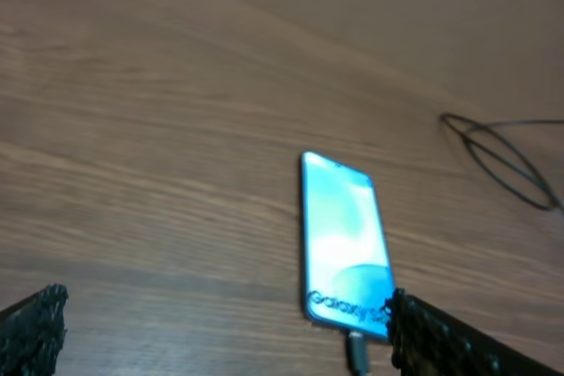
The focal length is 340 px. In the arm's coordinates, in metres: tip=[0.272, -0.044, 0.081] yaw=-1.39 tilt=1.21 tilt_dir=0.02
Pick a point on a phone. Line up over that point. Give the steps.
Phone: at (348, 276)
Where the gripper would land: below the image
Error right in the image ~ 0.125 m
Error up in the image ~ 0.074 m
Image right, in the arm's axes = (cos(yaw), sin(yaw)) = (cos(-1.39), sin(-1.39)) = (0.180, -0.984)
Image up, in the arm's axes = (-sin(yaw), cos(yaw)) = (0.984, 0.180)
Move = error right * image right + error up * image up = 0.125 * (0.180, -0.984) + 0.074 * (0.984, 0.180) = (0.095, -0.110) m
New position = tip + move = (0.272, -0.044) + (0.095, -0.110) = (0.367, -0.154) m
Length of the move = sqrt(0.095**2 + (-0.110)**2) = 0.145 m
Lined up to begin with (within 0.02 m)? 0.145 >= 0.02, so no
